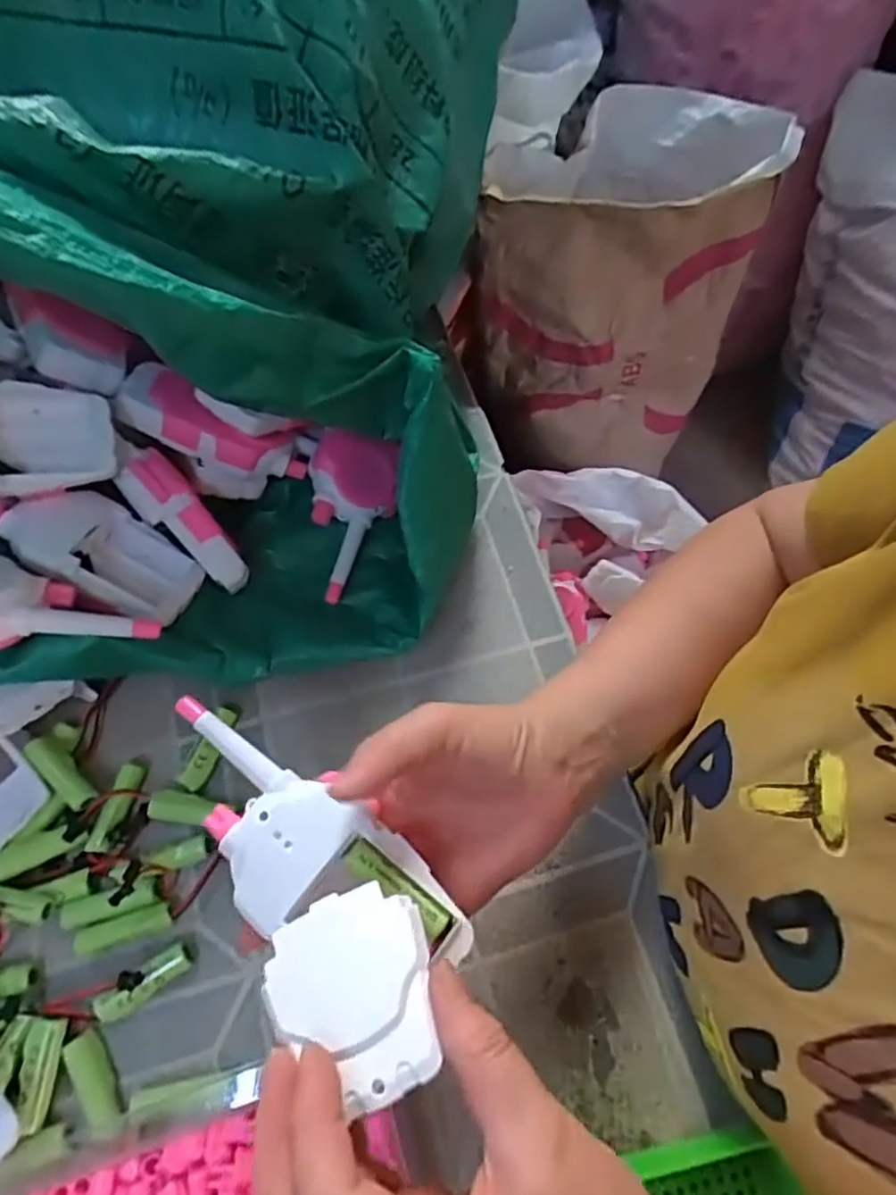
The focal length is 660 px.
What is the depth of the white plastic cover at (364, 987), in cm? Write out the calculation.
Endpoints: (352, 890), (352, 1121)
True size ≈ 8.3 cm
Size in the image = 1121 − 890 = 231 px
Depth = focal length × true size ÷ size in the image = 660 × 8.3 ÷ 231 = 23.7 cm
